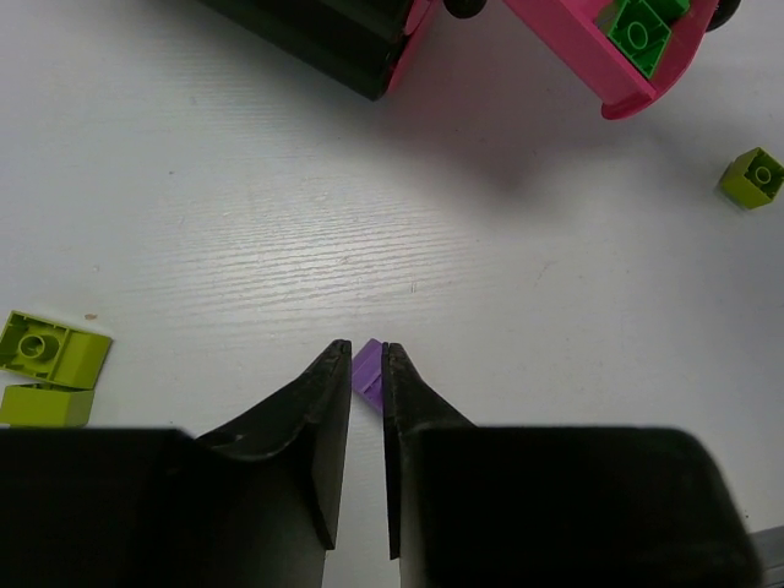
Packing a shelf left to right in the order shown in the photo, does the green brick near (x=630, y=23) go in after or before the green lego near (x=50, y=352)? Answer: after
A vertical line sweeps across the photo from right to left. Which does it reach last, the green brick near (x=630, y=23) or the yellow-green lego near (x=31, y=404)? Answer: the yellow-green lego
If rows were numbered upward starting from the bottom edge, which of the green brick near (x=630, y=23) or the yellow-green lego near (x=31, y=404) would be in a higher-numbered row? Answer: the green brick
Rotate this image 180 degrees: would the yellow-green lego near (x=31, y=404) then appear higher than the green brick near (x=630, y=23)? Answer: yes
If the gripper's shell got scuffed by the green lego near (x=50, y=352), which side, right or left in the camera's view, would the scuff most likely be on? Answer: left
